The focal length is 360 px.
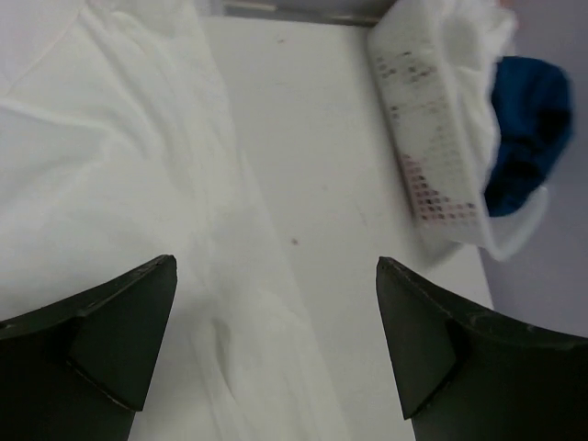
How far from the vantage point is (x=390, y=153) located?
479mm

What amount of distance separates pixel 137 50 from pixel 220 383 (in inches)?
10.54

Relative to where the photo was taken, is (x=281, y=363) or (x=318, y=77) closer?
(x=281, y=363)

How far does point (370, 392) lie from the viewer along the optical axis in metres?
0.401

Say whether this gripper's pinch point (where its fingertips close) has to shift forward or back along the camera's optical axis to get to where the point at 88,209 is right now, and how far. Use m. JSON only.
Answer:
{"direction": "forward", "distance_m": 0.091}

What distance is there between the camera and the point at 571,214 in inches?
21.56

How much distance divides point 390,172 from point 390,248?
0.101 metres

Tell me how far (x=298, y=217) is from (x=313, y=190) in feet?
0.123

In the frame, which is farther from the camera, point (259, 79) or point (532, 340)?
point (259, 79)

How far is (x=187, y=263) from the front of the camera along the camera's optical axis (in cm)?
28.2

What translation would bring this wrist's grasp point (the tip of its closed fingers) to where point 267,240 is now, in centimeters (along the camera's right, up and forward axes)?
(-1.2, 0.2, 18.5)

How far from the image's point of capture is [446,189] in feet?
1.377

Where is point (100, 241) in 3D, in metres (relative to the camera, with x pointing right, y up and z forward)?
(-0.127, -0.012, 0.244)

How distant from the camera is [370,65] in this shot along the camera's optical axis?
1.545 feet

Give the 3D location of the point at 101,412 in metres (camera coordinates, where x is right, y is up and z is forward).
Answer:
(-0.048, -0.049, 0.093)

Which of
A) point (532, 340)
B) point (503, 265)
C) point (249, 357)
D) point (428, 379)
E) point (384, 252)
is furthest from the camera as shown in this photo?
point (503, 265)

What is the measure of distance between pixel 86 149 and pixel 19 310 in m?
0.110

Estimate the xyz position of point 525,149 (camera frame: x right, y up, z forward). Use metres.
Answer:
(0.278, 0.087, 0.416)

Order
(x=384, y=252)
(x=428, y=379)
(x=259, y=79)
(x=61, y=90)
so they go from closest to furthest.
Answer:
(x=428, y=379) < (x=61, y=90) < (x=259, y=79) < (x=384, y=252)

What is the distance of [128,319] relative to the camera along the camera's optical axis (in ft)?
0.351

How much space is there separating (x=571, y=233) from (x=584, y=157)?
0.118m

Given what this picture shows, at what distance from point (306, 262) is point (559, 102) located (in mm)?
341

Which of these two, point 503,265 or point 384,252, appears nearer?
point 384,252

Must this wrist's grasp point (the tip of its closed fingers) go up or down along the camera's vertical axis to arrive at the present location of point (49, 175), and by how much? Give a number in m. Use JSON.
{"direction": "up", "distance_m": 0.048}

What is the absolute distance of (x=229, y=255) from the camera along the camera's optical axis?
30.6 centimetres

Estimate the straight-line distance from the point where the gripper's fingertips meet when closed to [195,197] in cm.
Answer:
16.3

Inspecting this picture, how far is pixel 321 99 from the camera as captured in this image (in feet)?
1.325
